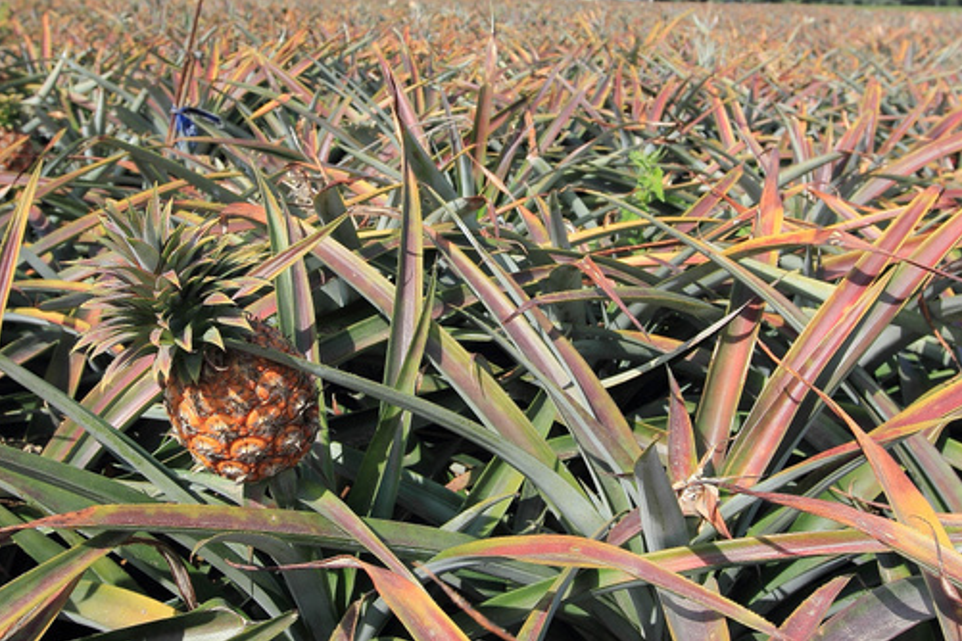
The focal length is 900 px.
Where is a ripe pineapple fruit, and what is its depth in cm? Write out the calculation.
Location: (194, 340)
Opposite edges: (110, 208), (283, 469)
Size in the image = √((283 − 110)² + (469 − 208)²) = 313 px
Actual size ≈ 24.6 cm
Depth = focal length × actual size ÷ size in the image = 900 × 24.6 ÷ 313 = 70.7 cm
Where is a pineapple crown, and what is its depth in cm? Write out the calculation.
Location: (168, 290)
Opposite edges: (152, 196), (191, 380)
Size in the image = √((191 − 152)² + (380 − 196)²) = 188 px
Actual size ≈ 14.4 cm
Depth = focal length × actual size ÷ size in the image = 900 × 14.4 ÷ 188 = 68.9 cm
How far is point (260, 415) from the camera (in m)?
0.71
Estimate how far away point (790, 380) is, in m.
0.84
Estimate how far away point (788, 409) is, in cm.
82.3
